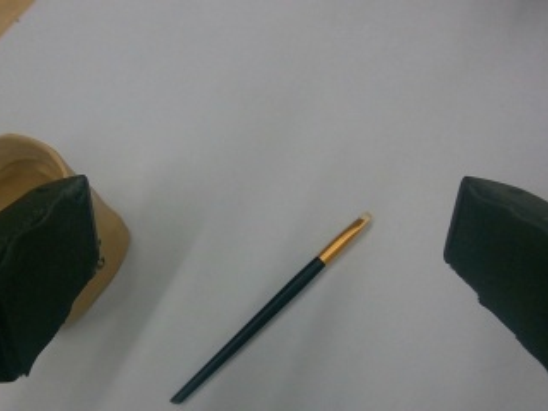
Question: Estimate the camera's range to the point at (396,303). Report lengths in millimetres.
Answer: 206 mm

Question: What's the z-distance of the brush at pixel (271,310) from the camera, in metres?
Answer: 0.204 m

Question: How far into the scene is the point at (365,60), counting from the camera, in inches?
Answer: 10.7 in

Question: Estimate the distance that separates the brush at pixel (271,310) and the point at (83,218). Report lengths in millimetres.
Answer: 146 mm

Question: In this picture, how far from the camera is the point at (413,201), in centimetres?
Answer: 22.9 cm

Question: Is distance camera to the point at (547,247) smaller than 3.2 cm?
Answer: no

